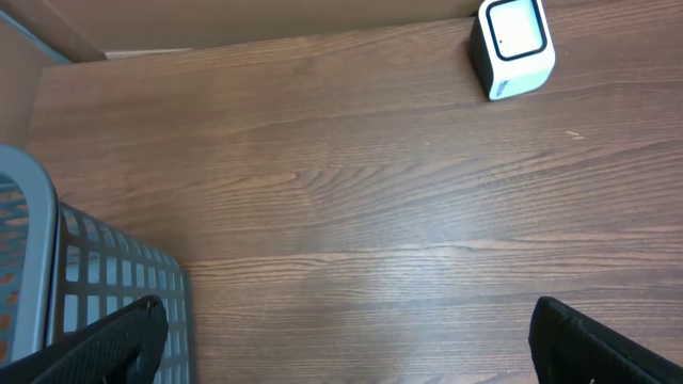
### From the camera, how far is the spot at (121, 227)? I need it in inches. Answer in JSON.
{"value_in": 20.6}

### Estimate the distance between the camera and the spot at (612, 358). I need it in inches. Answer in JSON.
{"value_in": 2.5}

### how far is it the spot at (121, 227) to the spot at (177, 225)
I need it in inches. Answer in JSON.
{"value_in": 3.5}

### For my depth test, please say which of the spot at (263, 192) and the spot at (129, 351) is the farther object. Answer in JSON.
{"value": "spot at (263, 192)"}

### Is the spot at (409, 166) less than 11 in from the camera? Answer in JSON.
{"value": false}

